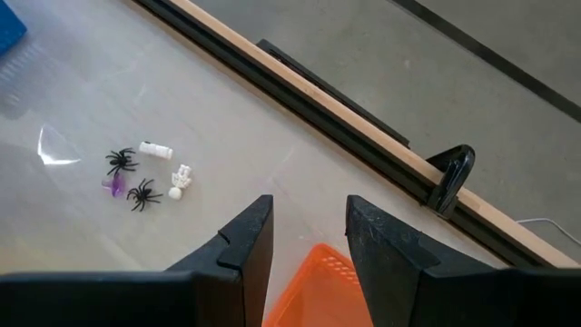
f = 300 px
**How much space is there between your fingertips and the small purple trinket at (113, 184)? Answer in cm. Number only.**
26.5

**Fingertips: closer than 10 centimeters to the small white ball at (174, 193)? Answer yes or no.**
no

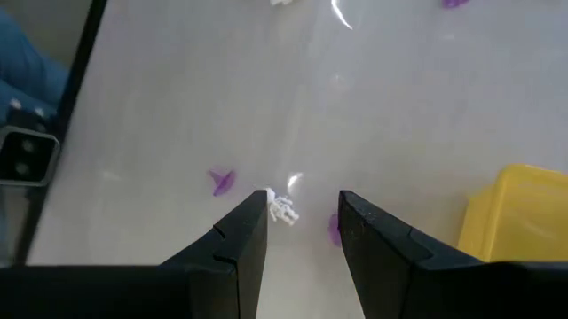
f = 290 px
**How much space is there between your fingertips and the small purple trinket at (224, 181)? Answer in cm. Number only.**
13.5

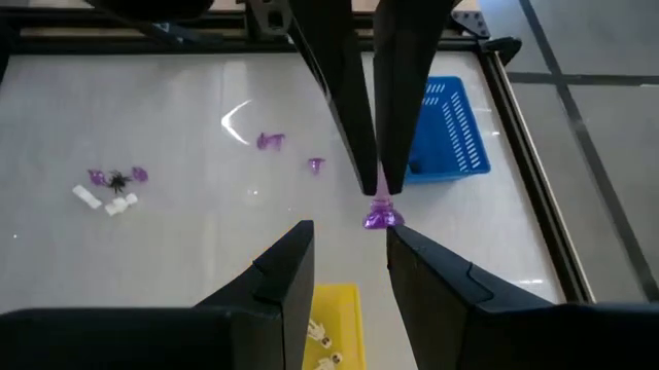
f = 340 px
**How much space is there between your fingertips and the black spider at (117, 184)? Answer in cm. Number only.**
41.0

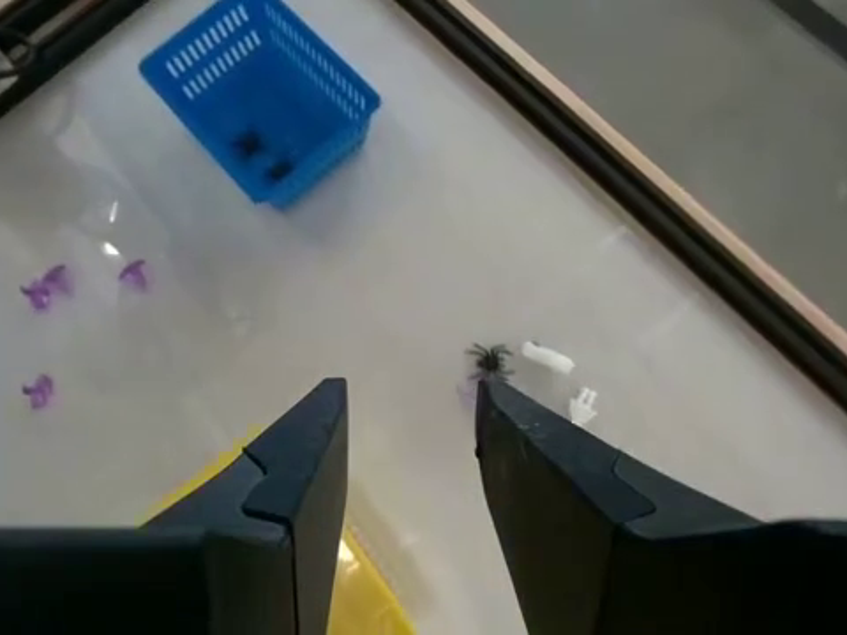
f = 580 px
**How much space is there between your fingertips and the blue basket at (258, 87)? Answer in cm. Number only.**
42.4

